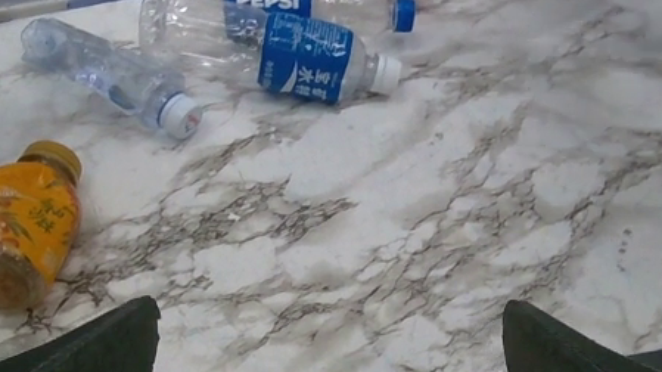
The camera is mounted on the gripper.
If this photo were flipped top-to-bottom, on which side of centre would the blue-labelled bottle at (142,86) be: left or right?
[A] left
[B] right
[A]
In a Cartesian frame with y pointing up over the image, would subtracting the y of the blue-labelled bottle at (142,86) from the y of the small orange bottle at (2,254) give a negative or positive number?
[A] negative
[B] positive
[A]
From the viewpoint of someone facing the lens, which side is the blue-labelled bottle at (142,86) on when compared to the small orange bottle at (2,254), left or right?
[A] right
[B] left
[B]
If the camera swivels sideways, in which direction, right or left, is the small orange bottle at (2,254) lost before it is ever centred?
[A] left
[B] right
[B]
